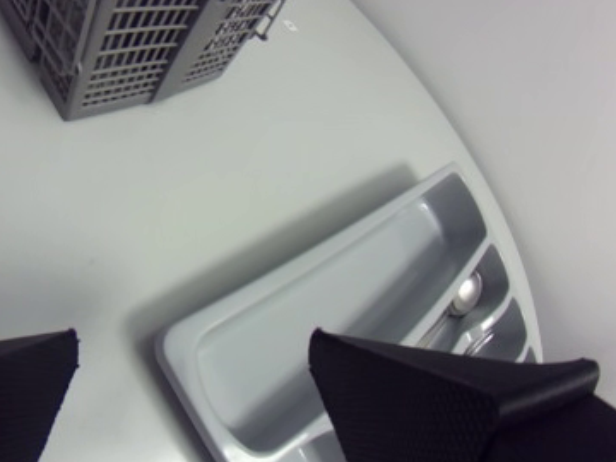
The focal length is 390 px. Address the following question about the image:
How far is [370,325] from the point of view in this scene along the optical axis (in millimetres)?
298

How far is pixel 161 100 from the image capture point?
258 mm

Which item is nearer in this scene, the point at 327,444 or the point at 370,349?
the point at 370,349

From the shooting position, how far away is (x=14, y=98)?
18.5 cm

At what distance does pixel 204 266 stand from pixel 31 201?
110 mm

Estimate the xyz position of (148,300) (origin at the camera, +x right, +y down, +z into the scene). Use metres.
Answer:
(-0.086, 0.038, 0.197)

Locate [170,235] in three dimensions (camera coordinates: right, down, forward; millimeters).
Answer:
(-82, 2, 222)

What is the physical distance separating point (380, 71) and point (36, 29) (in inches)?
18.17

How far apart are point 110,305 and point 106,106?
12.8cm

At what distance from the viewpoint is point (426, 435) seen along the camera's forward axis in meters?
0.07

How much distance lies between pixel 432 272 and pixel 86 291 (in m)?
0.31

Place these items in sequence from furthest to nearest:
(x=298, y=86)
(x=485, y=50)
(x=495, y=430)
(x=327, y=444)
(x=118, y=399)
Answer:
(x=485, y=50) > (x=298, y=86) > (x=327, y=444) > (x=118, y=399) > (x=495, y=430)

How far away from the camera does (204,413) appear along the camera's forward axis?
6.40 inches

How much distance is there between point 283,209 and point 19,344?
0.751ft

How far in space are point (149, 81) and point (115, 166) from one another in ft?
0.20

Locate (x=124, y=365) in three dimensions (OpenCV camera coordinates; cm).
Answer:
(-9.1, 7.0, 17.5)

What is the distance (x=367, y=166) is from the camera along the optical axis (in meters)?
0.39

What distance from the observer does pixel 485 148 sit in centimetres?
62.6

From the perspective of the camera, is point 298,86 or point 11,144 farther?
point 298,86

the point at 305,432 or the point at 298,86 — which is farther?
the point at 298,86

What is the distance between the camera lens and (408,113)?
51.7cm

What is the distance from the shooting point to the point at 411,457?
6.8cm

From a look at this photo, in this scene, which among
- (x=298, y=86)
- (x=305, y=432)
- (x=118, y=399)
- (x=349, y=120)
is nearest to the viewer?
(x=118, y=399)
